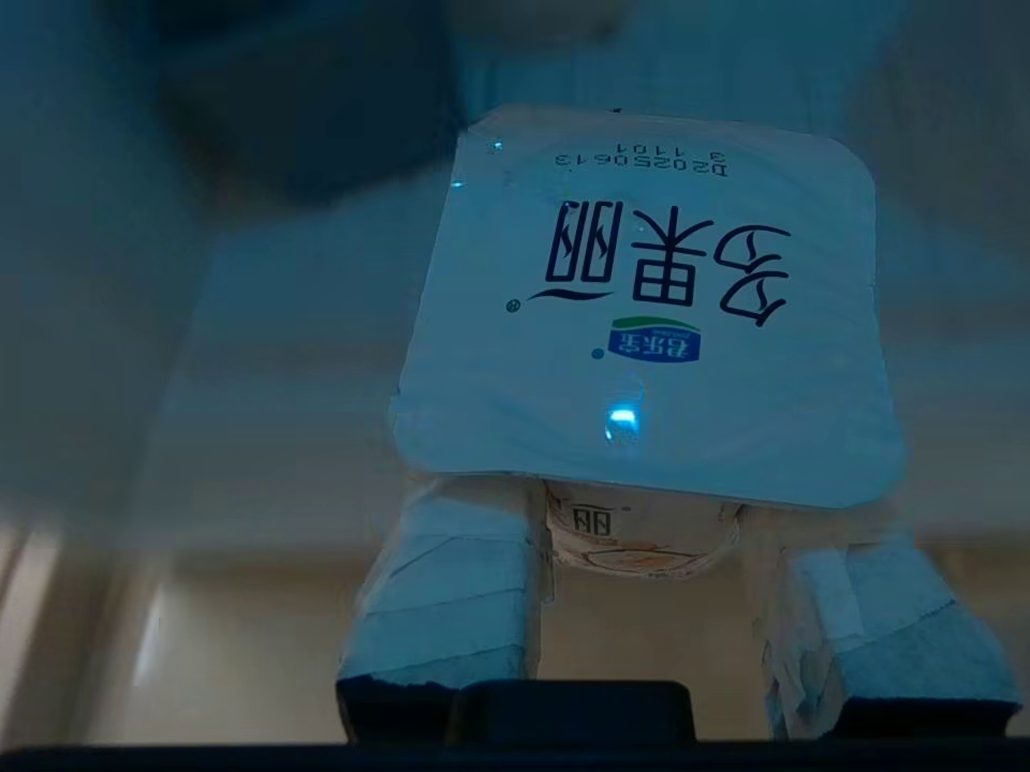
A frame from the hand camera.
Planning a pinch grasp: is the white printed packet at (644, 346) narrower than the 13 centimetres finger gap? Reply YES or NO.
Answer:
YES
